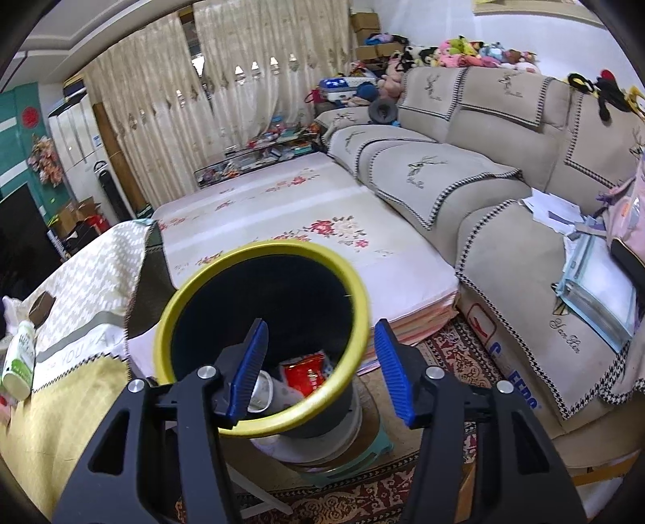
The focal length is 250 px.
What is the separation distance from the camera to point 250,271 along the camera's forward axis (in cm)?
32.0

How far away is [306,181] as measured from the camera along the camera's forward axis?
1708 millimetres

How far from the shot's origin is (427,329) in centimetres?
83.7

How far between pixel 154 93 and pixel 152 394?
118.51 inches

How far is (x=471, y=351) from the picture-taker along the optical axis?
0.772m

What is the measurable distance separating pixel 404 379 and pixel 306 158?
7.659ft

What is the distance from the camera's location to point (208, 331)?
300mm

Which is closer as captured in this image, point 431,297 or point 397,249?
point 431,297

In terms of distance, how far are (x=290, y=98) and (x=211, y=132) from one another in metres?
0.948

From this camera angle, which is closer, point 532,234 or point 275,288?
point 275,288

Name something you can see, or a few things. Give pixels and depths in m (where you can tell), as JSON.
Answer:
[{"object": "floral mat", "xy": [290, 217], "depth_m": 1.351}, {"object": "red wrapper", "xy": [303, 373], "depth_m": 0.393}, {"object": "beige sofa", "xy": [504, 177], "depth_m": 0.758}, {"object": "pink bag", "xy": [624, 209]}, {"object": "white-green bottle", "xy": [19, 358]}, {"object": "brown box", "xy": [40, 308]}]

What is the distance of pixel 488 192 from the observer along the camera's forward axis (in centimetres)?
70.1

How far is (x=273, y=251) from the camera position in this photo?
31.0 centimetres

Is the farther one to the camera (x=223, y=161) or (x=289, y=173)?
(x=223, y=161)

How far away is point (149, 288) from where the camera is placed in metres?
0.462

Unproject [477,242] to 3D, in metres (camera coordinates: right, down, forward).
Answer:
(0.457, -0.063, 0.616)

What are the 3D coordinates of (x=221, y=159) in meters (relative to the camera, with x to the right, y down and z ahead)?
(-1.091, -1.155, 2.432)

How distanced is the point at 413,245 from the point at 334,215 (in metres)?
0.467
